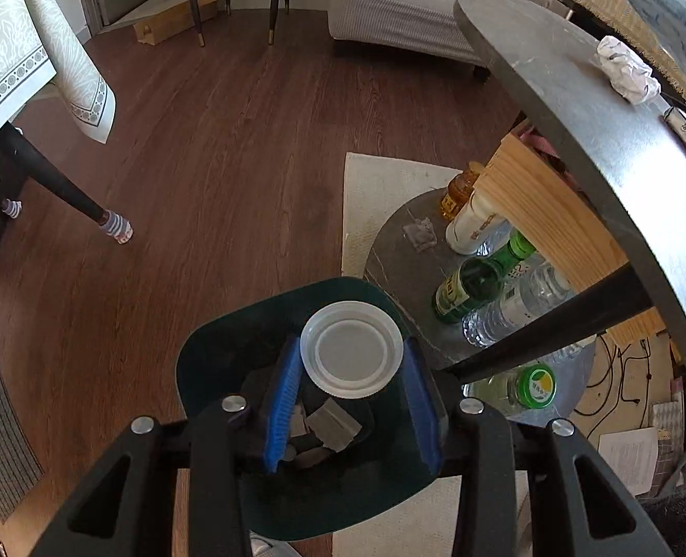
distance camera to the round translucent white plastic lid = 129mm
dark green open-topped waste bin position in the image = (209, 361)
